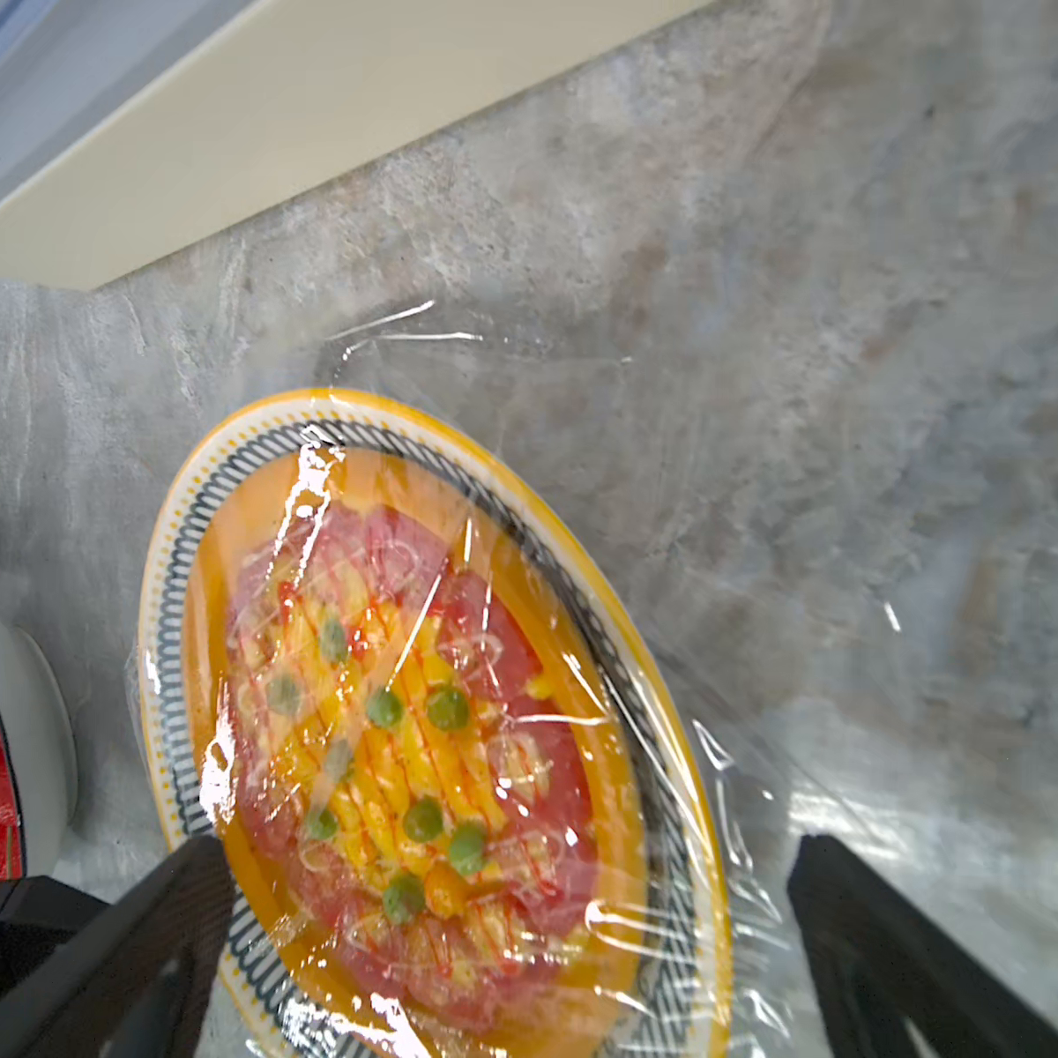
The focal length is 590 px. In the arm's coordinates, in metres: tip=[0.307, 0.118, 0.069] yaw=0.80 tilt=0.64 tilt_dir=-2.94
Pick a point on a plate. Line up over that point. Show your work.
Plate: at (680, 1023)
Going straight down, the gripper lands at: (615, 770)
Error right in the image ≈ 0.016 m
Error up in the image ≈ -0.048 m
Image right, in the arm's axes = (cos(yaw), sin(yaw)) = (cos(0.80), sin(0.80)) = (0.697, 0.717)
Image up, in the arm's axes = (-sin(yaw), cos(yaw)) = (-0.717, 0.697)
Move = error right × image right + error up × image up = 0.016 × (0.697, 0.717) + (-0.048) × (-0.717, 0.697) = (0.046, -0.022) m
Goal = tip + move = (0.307, 0.118) + (0.046, -0.022) = (0.353, 0.096) m
Length of the move = √(0.046² + (-0.022)²) = 0.051 m
Already lined up (within 0.02 m)? 0.051 ≥ 0.02, so no
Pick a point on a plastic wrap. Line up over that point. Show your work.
Plastic wrap: at (410, 714)
Going straight down, the gripper lands at: (615, 770)
Error right in the image ≈ -0.057 m
Error up in the image ≈ -0.001 m
Image right, in the arm's axes = (cos(yaw), sin(yaw)) = (cos(0.80), sin(0.80)) = (0.697, 0.717)
Image up, in the arm's axes = (-sin(yaw), cos(yaw)) = (-0.717, 0.697)
Move = error right × image right + error up × image up = -0.057 × (0.697, 0.717) + (-0.001) × (-0.717, 0.697) = (-0.039, -0.042) m
Goal = tip + move = (0.307, 0.118) + (-0.039, -0.042) = (0.268, 0.076) m
Length of the move = √((-0.039)² + (-0.042)²) = 0.057 m
Already lined up (within 0.02 m)? 0.057 ≥ 0.02, so no
